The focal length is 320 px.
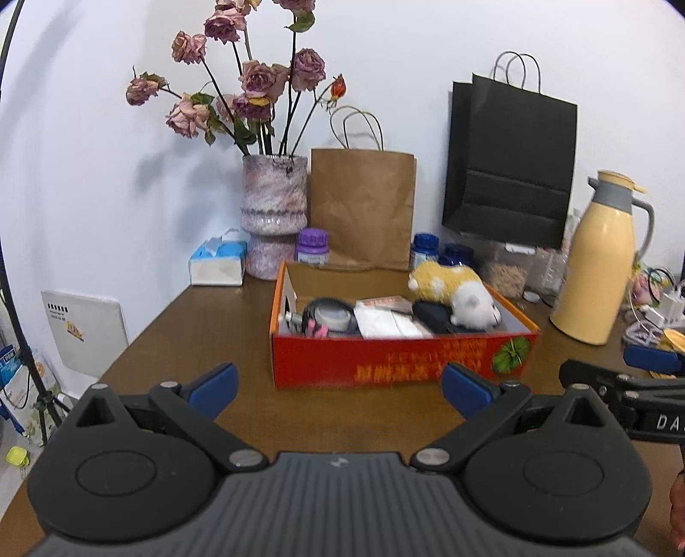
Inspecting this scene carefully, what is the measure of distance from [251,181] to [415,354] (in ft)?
1.352

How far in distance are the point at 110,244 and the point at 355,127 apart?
27.85 inches

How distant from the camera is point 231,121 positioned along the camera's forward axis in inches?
20.36

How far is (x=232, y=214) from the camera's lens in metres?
0.685

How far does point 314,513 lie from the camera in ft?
0.144

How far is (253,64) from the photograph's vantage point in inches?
15.06

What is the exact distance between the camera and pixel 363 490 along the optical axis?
50mm

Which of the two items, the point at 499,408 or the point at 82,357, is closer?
the point at 499,408

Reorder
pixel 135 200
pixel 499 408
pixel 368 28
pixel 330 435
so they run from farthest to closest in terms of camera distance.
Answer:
pixel 135 200, pixel 368 28, pixel 330 435, pixel 499 408

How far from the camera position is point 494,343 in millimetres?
340

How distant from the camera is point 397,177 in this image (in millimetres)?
583

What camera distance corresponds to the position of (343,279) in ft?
1.740

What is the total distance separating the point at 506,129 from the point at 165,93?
29.57 inches

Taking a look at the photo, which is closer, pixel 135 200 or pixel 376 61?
pixel 376 61

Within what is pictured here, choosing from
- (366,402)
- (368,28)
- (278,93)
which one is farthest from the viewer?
(368,28)

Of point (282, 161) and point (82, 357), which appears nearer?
point (282, 161)

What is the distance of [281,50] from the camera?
1.771 feet

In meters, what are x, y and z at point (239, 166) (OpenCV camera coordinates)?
(-0.223, -0.263, 0.644)

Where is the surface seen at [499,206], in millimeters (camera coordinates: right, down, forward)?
(308, -154, 553)

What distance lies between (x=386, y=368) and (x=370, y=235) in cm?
33.7

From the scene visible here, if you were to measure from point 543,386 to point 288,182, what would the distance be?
522mm

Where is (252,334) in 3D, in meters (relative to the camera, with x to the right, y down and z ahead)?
(-0.123, 0.068, 0.433)

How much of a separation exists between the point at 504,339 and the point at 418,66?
1.873ft
